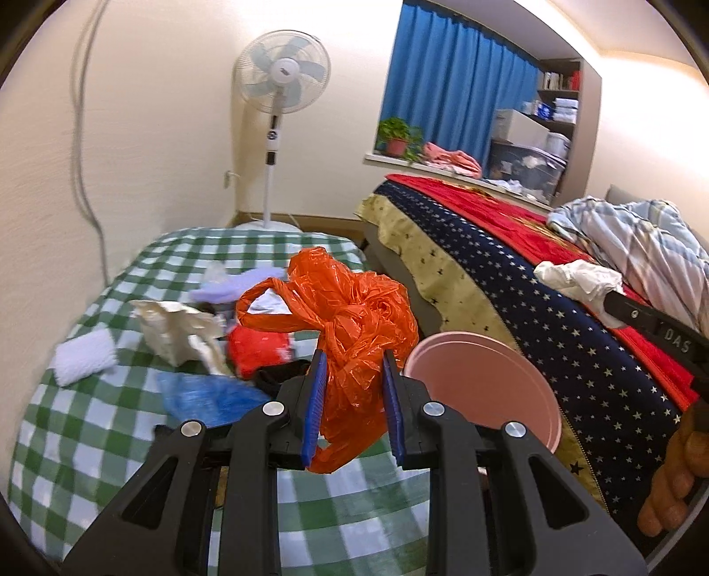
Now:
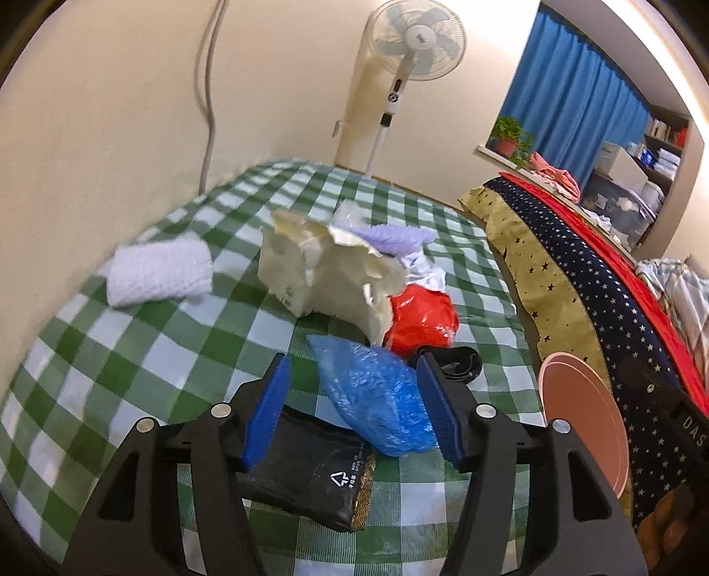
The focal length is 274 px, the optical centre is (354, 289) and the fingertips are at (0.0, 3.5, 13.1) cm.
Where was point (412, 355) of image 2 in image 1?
[255, 376]
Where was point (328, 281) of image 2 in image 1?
[182, 337]
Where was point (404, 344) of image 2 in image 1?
[247, 369]
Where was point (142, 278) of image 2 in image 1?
[75, 364]
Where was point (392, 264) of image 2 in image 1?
[207, 316]
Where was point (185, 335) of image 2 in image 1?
[106, 395]
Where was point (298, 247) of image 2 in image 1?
[148, 321]
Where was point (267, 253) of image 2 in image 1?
[144, 327]
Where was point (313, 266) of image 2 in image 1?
[165, 330]
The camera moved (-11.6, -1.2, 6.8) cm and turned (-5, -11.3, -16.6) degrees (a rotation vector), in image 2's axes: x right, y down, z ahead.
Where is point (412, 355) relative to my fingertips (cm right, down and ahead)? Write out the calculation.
Match in image 1: (255, 376)
Lens distortion: too large to triangulate
Estimated depth ≈ 21.4 cm
Right of the camera ≈ 4.6 cm
Down from the camera ≈ 5.4 cm
From the fingertips = (right, down, depth) − fingertips = (4.6, 5.4, 21.4) − (0.0, 3.5, 13.1) = (4.6, 1.9, 8.3) cm
Between the fingers? no
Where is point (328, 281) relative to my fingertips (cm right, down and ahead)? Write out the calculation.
Match in image 1: (182, 337)
Lens distortion: too large to triangulate
Estimated depth ≈ 19.8 cm
Right of the camera = (x − centre x) × depth ÷ focal length = (328 − 354) × 19.8 ÷ 274 = -1.9 cm
Down from the camera = (y − centre y) × depth ÷ focal length = (281 − 289) × 19.8 ÷ 274 = -0.6 cm
From the fingertips = (right, down, depth) − fingertips = (-1.9, -0.6, 19.8) − (0.0, 3.5, 13.1) = (-1.9, -4.1, 6.7) cm
Between the fingers? no
